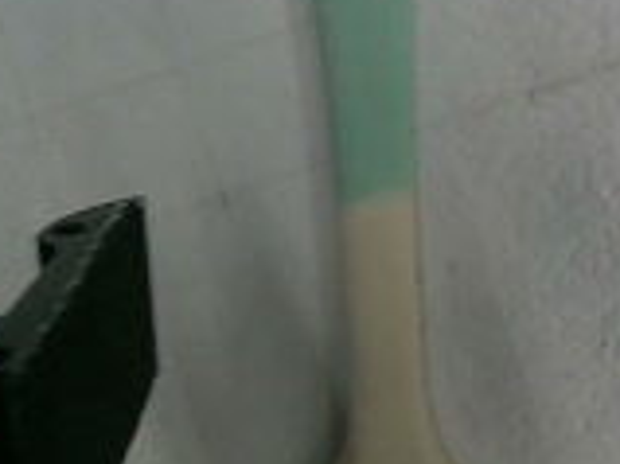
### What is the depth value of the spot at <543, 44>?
4.8 in

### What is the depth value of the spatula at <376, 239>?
4.9 in

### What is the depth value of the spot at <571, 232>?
4.8 in

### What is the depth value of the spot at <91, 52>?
5.1 in

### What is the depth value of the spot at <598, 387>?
4.8 in

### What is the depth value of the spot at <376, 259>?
5.0 in

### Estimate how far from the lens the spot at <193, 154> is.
5.1 in

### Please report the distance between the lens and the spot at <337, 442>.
5.1 in

